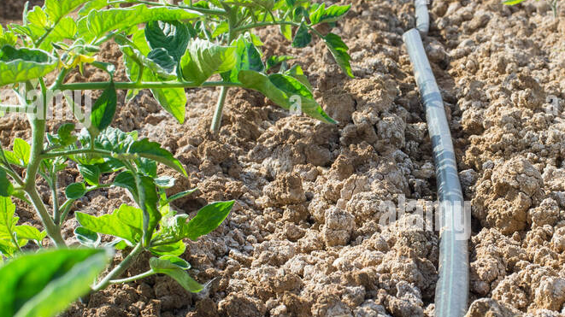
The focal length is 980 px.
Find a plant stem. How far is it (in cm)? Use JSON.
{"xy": [32, 180], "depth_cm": 50.8}
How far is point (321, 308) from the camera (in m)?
0.56
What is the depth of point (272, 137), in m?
0.75
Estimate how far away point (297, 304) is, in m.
0.57
